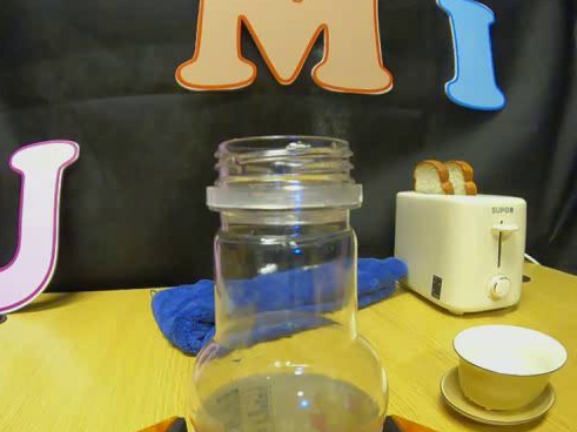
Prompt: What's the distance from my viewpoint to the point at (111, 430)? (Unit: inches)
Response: 7.6 inches

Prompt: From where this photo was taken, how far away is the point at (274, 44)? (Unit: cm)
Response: 51.9 centimetres

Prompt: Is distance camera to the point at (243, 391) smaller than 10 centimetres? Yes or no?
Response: yes

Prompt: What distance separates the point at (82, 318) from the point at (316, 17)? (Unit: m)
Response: 0.607 metres

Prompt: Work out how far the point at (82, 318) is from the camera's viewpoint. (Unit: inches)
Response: 16.3 inches

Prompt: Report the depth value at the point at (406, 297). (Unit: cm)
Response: 50.5 centimetres

